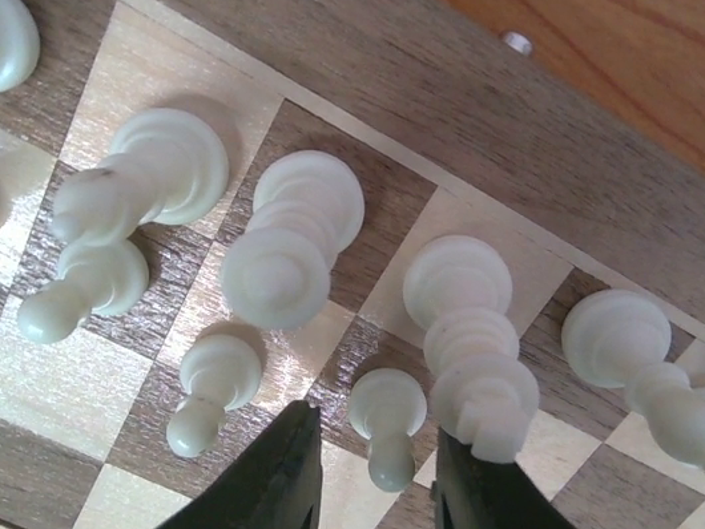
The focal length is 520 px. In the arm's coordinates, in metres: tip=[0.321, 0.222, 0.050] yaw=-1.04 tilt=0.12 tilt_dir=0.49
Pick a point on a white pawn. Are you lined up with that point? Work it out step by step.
White pawn: at (220, 368)
Going straight down, the gripper lands at: (384, 432)
Gap right in the image: about -0.030 m
Gap up in the image: about 0.010 m
Image right, in the arm's axes = (cos(yaw), sin(yaw)) = (cos(-1.04), sin(-1.04)) = (0.506, -0.862)
Image up, in the arm's axes = (-sin(yaw), cos(yaw)) = (0.862, 0.506)
Move = gap right * image right + gap up * image up = -0.030 * (0.506, -0.862) + 0.010 * (0.862, 0.506) = (-0.007, 0.031) m
New position = tip + move = (0.321, 0.222) + (-0.007, 0.031) = (0.314, 0.253) m
Distance to move = sqrt((-0.007)^2 + 0.031^2) = 0.032 m
Lined up (within 0.02 m)? 0.032 >= 0.02, so no
